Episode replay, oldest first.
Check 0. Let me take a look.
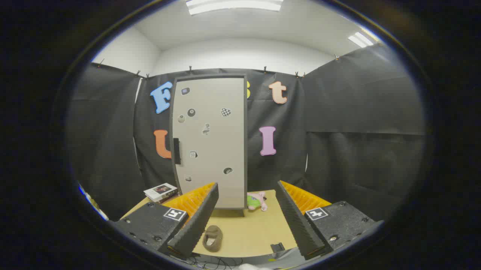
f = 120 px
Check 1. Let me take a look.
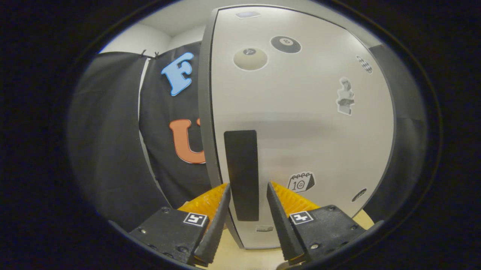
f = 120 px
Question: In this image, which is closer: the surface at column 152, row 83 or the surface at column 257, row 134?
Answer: surface at column 257, row 134

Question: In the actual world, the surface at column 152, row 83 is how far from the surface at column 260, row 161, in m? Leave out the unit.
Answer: 1.034

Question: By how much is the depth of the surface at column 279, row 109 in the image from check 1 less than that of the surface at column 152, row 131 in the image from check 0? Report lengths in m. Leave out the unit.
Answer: 0.851

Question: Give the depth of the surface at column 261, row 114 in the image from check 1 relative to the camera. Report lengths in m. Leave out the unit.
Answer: 0.134

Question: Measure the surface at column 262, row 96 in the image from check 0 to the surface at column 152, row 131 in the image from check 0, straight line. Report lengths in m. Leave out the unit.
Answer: 1.226

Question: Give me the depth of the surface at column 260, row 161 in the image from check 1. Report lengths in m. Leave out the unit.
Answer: 0.139

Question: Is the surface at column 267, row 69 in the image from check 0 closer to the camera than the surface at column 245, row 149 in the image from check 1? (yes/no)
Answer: No.

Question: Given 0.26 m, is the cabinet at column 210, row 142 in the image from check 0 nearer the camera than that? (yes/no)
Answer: No.

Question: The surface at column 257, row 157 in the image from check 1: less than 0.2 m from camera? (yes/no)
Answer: Yes.

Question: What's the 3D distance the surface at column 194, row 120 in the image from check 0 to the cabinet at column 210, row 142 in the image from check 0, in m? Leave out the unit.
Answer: 0.122

